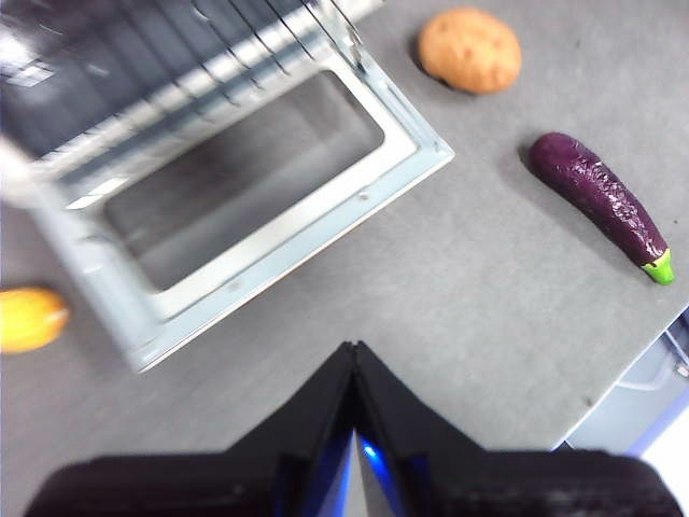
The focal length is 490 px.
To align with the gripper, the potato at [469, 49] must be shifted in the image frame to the left.
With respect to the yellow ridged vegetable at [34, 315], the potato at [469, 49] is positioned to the right in the frame.
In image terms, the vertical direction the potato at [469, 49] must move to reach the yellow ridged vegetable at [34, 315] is down.
